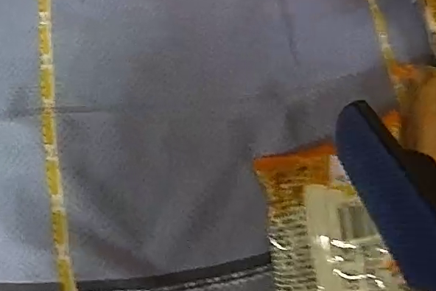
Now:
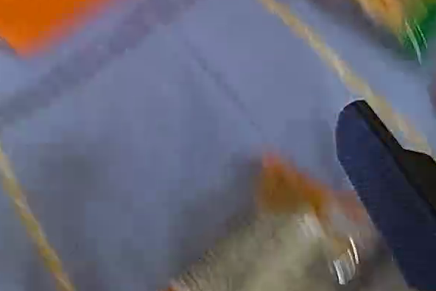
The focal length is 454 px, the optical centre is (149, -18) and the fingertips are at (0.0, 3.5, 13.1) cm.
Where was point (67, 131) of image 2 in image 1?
out of view
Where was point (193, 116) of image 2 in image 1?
[245, 25]
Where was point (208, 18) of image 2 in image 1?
out of view
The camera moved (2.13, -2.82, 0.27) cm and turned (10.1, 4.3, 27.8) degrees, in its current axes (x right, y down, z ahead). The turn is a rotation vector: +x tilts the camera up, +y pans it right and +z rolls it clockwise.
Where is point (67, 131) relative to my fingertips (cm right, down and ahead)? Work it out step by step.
Match in image 1: out of view, so can't triangulate
Depth ~ 21.6 cm
Right of the camera ~ -4.1 cm
Down from the camera ~ 7.4 cm
Offset = (right, down, depth) - fingertips = (-4.1, 7.4, 21.6) - (0.0, 3.5, 13.1) = (-4.1, 3.9, 8.5) cm
Between the fingers? no
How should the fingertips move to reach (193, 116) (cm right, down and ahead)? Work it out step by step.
Match in image 1: (245, 25)
Lens distortion: too large to triangulate
Depth ~ 20.7 cm
Right of the camera ~ 2.1 cm
Down from the camera ~ 6.3 cm
Offset = (right, down, depth) - fingertips = (2.1, 6.3, 20.7) - (0.0, 3.5, 13.1) = (2.1, 2.8, 7.6) cm
Between the fingers? no
